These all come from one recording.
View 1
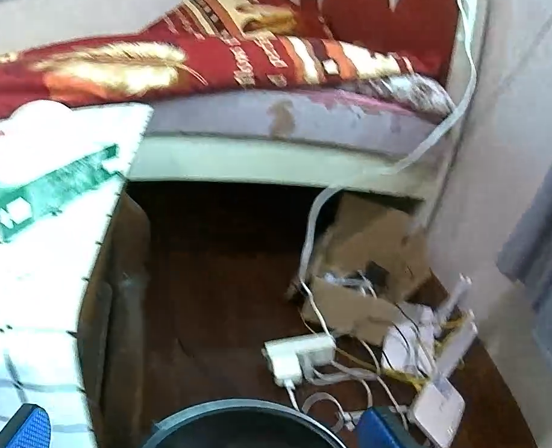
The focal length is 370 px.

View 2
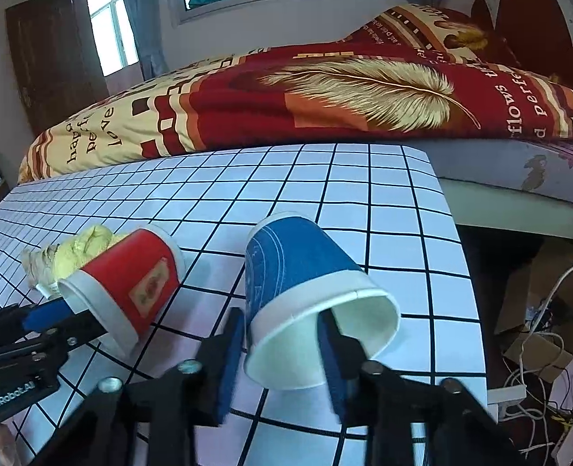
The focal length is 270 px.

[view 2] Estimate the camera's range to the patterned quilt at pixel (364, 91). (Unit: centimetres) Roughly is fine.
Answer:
I'd estimate 34 cm.
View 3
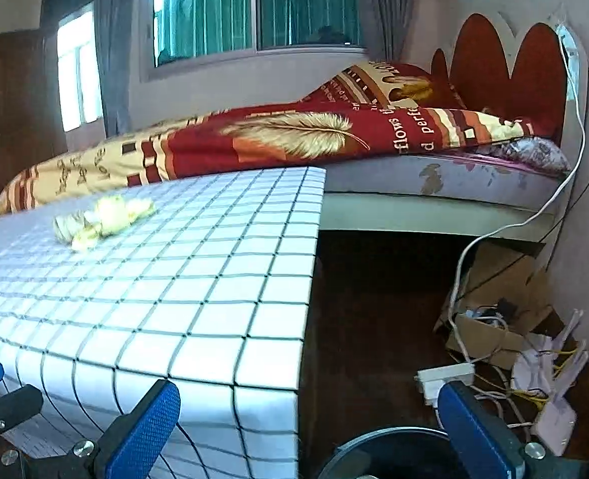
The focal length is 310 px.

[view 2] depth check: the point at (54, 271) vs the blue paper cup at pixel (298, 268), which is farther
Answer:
The point at (54, 271) is more distant.
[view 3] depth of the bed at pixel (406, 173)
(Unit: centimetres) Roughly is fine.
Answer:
Its depth is about 67 cm.
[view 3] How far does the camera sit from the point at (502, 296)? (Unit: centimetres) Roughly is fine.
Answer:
Roughly 78 cm from the viewpoint.
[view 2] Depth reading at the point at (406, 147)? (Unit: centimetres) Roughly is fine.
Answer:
Roughly 33 cm.
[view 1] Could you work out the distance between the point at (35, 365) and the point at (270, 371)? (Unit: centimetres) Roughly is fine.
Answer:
58 cm
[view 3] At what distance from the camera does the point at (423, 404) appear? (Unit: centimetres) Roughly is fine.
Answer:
The point at (423, 404) sits about 56 cm away.
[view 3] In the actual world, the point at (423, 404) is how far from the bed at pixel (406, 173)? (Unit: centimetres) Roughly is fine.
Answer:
About 52 cm, straight-line.
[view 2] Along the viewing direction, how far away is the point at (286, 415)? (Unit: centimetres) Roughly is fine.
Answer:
12 cm, roughly.
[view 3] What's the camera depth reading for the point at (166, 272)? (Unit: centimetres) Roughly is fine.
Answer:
Approximately 29 cm.
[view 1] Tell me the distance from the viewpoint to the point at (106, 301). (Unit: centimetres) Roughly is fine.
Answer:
I'd say 64 cm.
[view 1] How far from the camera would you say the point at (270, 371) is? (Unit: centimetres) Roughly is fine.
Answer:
67 cm from the camera.
